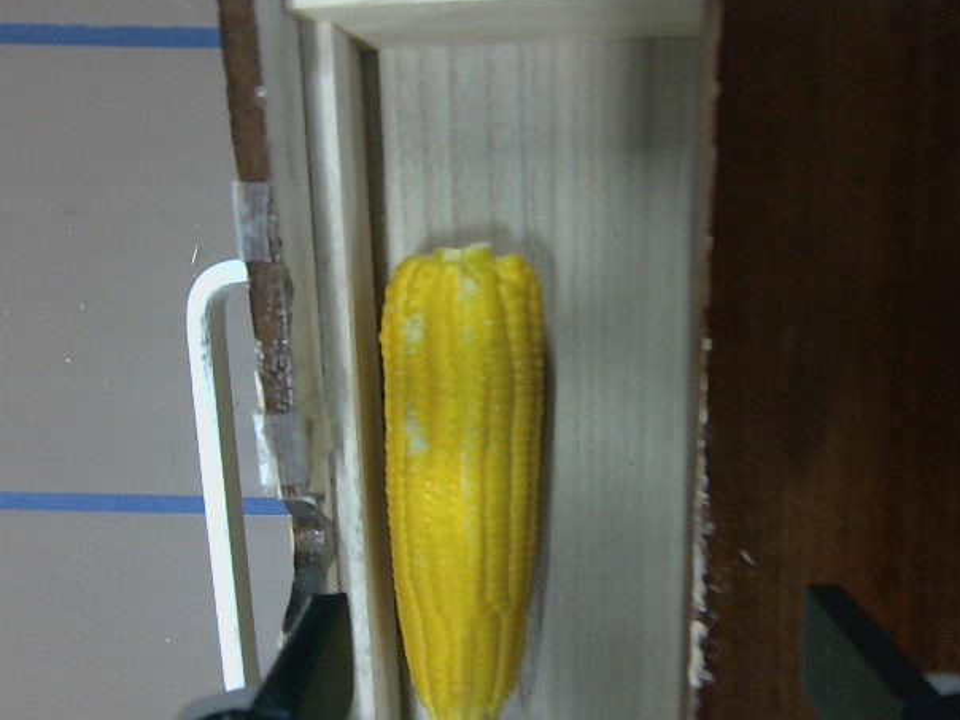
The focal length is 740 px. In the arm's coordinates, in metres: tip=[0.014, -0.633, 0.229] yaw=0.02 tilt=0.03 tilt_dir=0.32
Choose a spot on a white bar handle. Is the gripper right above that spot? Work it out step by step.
White bar handle: at (207, 299)
Where the gripper would land: (544, 483)
Gap right in the image ~ -0.106 m
Gap up in the image ~ 0.065 m
Image right, in the arm's axes = (cos(yaw), sin(yaw)) = (cos(0.02), sin(0.02)) = (1.000, 0.020)
Image up, in the arm's axes = (-sin(yaw), cos(yaw)) = (-0.020, 1.000)
Move = gap right * image right + gap up * image up = -0.106 * (1.000, 0.020) + 0.065 * (-0.020, 1.000) = (-0.107, 0.063) m
New position = tip + move = (0.014, -0.633) + (-0.107, 0.063) = (-0.093, -0.570) m
Length of the move = sqrt((-0.107)**2 + 0.063**2) = 0.124 m
Lined up (within 0.02 m)? 0.124 >= 0.02, so no
